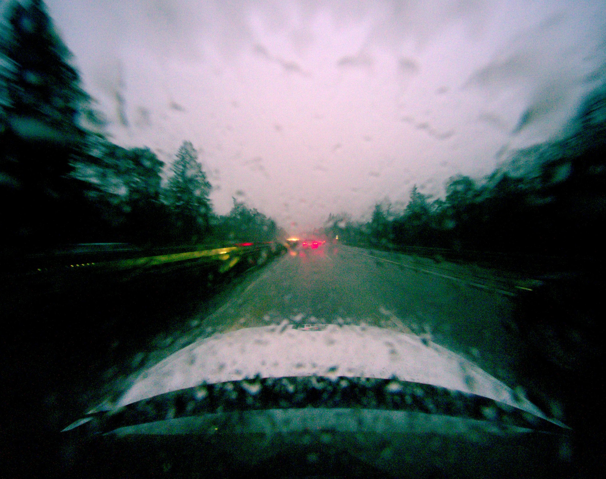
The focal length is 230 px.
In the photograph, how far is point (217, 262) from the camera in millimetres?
9509

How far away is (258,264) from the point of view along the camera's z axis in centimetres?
1322

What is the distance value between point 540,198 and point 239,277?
18.3 meters

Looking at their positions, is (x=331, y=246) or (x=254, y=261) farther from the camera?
(x=331, y=246)

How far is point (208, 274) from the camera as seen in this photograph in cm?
732

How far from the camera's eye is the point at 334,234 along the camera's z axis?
79.6 m

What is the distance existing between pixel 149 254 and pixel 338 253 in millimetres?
75306

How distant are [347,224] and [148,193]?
57.4 metres

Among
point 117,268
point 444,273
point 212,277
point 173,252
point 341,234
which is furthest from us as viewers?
point 341,234

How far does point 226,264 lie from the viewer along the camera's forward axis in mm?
11433

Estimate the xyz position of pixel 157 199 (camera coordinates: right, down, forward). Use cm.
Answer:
(-2611, -657, 3952)

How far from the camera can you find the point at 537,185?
14.2 meters

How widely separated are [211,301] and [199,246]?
3.26m

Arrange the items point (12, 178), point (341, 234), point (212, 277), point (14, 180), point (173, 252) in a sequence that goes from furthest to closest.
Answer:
point (341, 234), point (12, 178), point (14, 180), point (212, 277), point (173, 252)

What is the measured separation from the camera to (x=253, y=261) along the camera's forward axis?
12965mm

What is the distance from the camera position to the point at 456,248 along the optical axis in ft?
47.2

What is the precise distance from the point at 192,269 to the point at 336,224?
2901 inches

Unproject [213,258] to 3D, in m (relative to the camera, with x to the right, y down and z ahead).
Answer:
(-4.18, 0.90, 10.12)

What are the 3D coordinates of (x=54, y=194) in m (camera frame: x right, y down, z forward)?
(-28.24, -4.86, 25.33)

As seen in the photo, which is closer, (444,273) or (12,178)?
(444,273)

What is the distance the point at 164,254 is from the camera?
6222 millimetres

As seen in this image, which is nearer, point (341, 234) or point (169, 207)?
point (169, 207)

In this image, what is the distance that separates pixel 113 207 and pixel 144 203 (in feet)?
20.6
